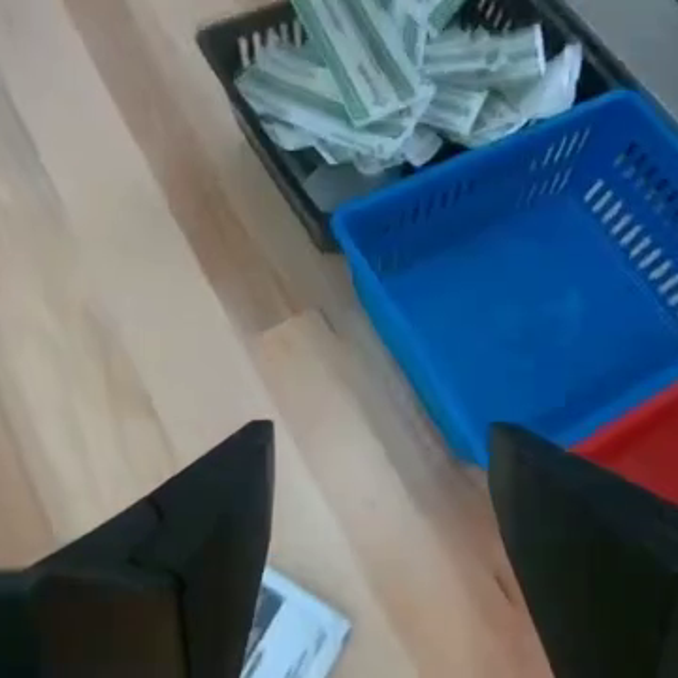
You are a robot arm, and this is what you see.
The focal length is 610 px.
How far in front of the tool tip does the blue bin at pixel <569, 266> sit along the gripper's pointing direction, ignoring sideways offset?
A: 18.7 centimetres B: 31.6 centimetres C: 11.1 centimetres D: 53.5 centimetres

A

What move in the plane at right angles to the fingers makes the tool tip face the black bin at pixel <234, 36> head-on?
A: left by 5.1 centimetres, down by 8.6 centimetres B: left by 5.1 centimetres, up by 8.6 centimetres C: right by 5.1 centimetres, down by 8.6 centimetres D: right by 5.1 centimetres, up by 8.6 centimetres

B

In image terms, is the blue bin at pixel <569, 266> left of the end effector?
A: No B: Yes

A

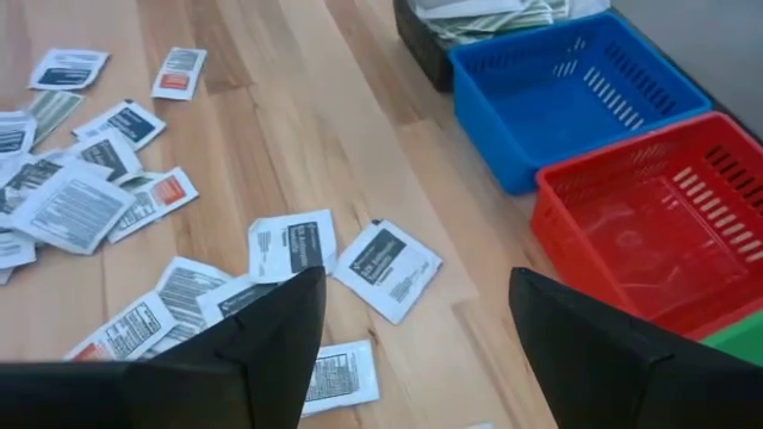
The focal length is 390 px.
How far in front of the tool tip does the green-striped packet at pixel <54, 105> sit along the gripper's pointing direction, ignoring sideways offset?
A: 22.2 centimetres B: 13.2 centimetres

A

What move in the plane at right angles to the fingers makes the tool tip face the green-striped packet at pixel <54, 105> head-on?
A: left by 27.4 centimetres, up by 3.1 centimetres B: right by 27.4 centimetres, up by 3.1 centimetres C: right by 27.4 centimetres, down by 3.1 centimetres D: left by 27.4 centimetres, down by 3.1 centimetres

A

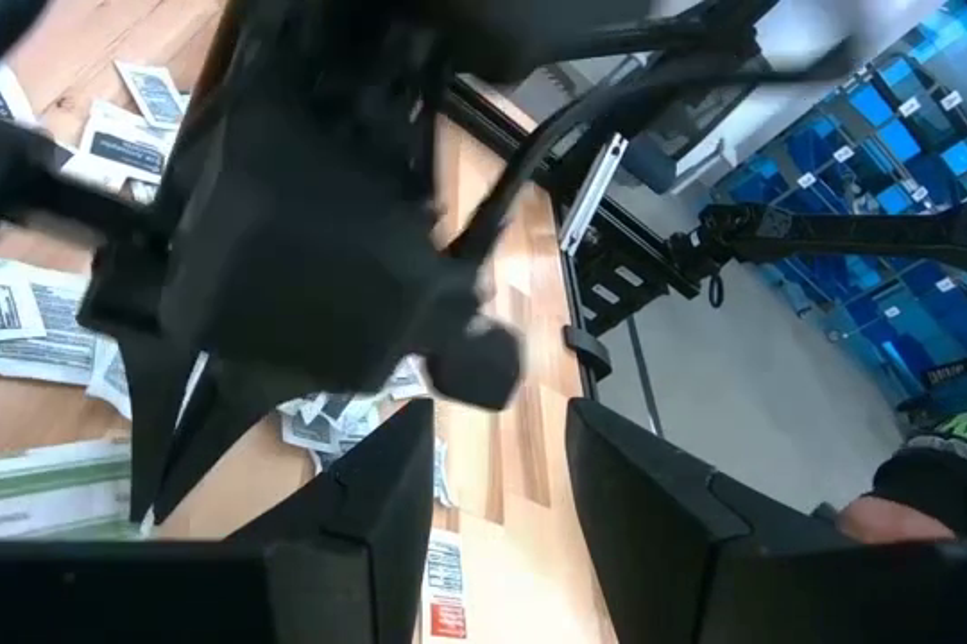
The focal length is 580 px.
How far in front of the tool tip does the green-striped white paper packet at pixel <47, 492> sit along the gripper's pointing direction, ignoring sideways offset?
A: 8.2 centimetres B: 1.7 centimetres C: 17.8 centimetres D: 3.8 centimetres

A

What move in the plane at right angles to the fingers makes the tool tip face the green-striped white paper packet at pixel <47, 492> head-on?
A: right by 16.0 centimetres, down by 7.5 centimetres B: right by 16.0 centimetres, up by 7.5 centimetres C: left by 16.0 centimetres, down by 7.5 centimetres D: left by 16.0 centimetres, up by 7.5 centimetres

C

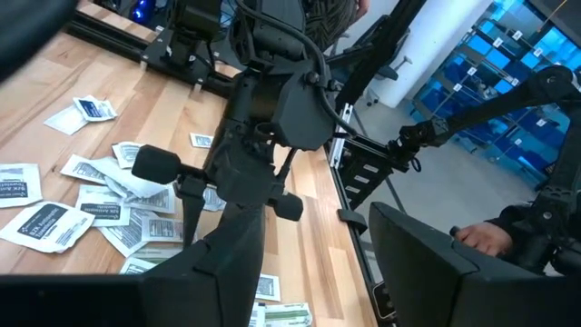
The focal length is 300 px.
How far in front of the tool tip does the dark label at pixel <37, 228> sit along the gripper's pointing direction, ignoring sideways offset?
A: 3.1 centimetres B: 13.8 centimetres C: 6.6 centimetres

B

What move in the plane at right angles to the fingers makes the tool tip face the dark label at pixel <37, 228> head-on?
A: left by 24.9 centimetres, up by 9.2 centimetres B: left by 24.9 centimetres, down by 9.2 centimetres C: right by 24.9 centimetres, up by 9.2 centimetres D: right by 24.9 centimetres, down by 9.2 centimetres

B

